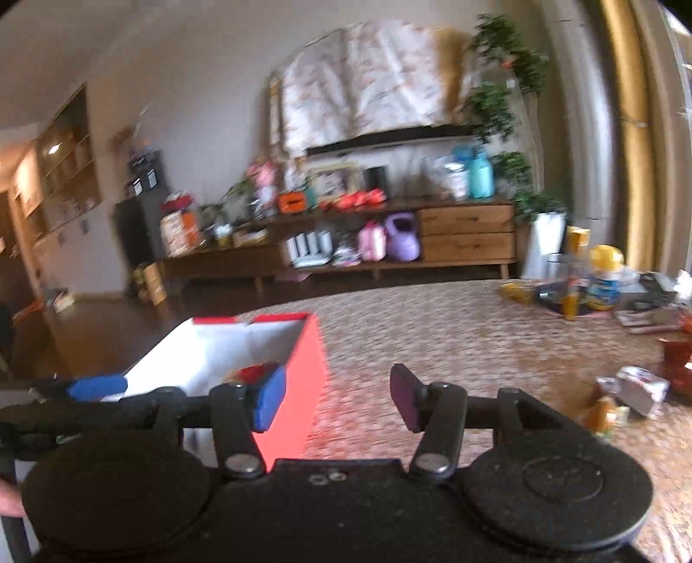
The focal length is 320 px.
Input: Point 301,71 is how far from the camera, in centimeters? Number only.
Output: 160.8
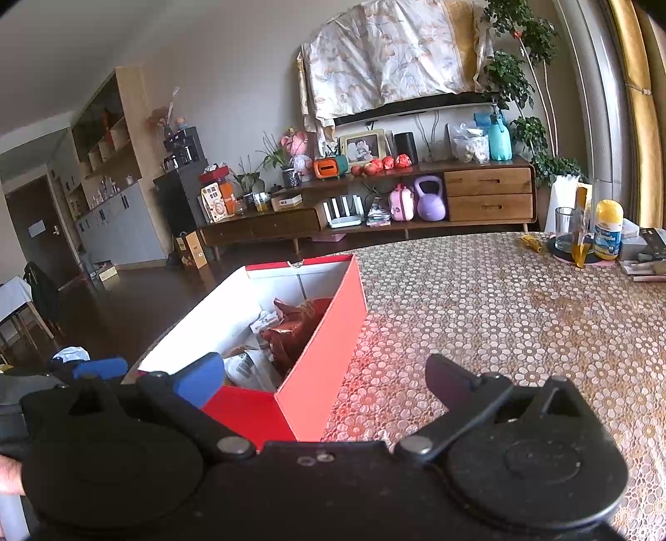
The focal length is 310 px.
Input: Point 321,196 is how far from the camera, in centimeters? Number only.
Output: 200.5
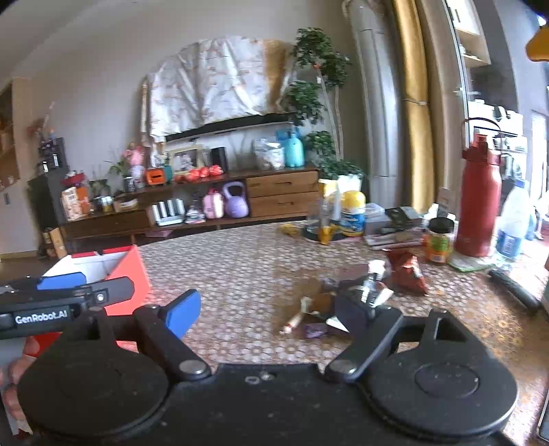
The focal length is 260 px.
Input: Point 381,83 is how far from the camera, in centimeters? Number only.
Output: 130.8
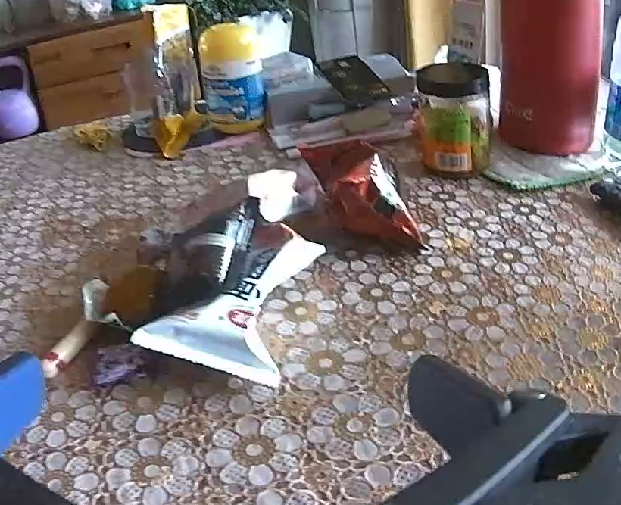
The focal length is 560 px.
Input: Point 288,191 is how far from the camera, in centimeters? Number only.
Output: 35.6
